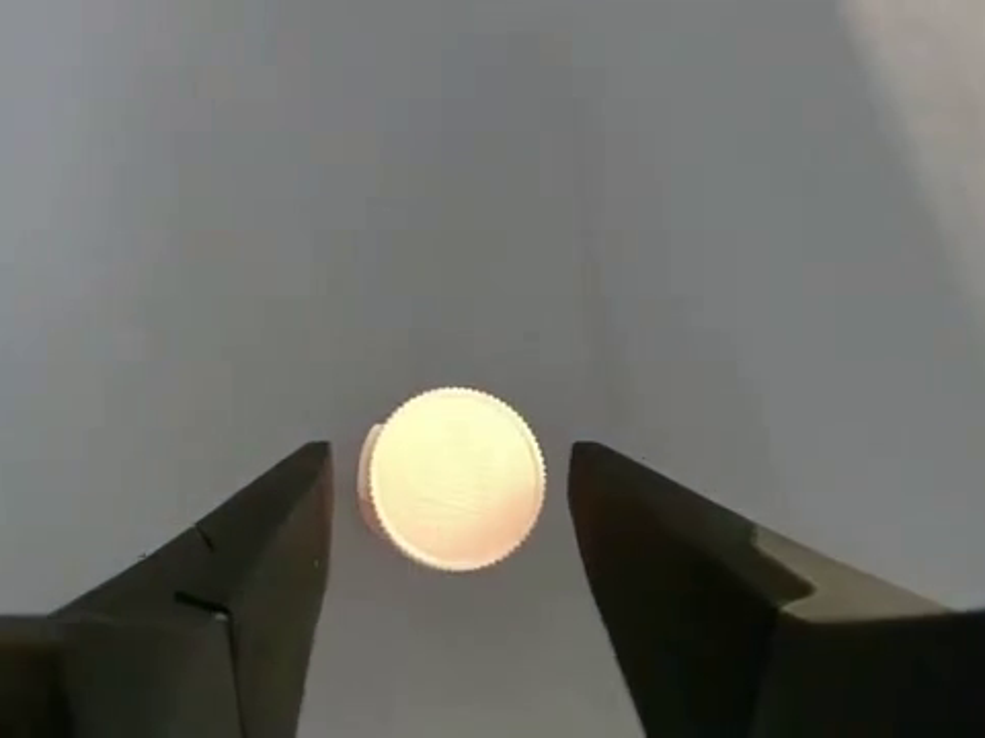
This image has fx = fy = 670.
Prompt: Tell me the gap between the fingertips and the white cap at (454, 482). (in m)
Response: Approximately 0.019 m

